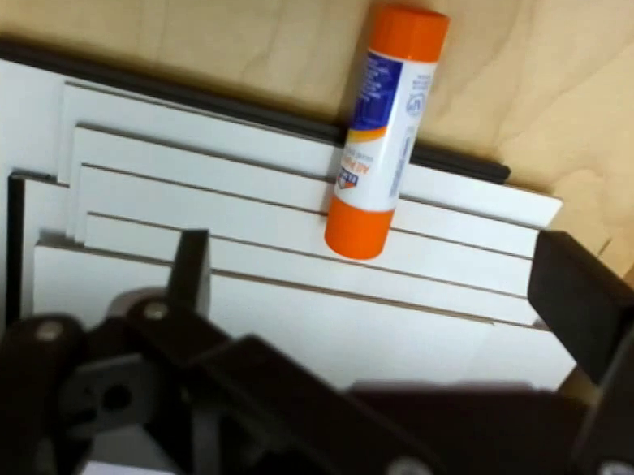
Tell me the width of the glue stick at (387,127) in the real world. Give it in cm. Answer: 2.8 centimeters.
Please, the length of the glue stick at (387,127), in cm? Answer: 11.2 centimeters.
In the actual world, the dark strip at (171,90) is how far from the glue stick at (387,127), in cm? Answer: 9.1 centimeters.
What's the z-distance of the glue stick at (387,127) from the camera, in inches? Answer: 9.5 inches.
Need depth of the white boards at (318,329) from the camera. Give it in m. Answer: 0.309 meters.
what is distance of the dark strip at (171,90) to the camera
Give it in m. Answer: 0.250 meters.
